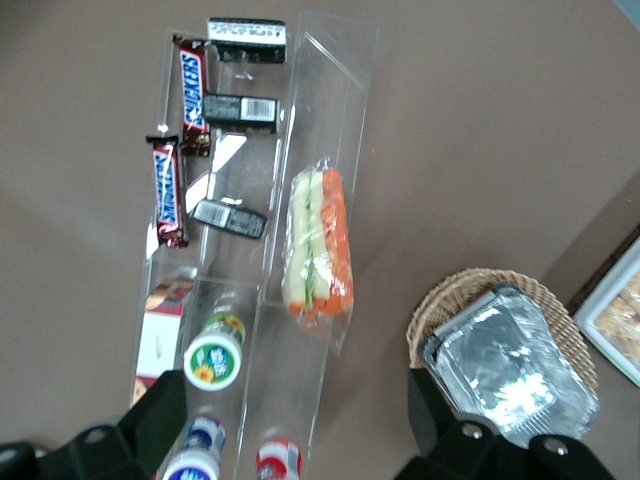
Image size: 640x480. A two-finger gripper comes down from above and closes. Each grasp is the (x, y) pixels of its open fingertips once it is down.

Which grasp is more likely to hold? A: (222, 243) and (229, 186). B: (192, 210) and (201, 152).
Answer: A

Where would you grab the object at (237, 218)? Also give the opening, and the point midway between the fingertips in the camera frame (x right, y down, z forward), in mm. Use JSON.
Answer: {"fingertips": [[227, 239], [239, 194]], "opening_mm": 51, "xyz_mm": [-98, -25, 418]}

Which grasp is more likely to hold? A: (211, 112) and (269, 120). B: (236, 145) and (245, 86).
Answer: B

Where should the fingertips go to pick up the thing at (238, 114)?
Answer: [[243, 142], [244, 91]]

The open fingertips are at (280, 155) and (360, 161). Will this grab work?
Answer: No

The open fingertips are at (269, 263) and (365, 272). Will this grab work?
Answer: Yes

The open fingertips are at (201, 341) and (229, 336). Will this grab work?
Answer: No

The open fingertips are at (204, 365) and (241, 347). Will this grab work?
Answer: No

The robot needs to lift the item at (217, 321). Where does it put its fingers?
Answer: [[184, 335], [251, 362]]

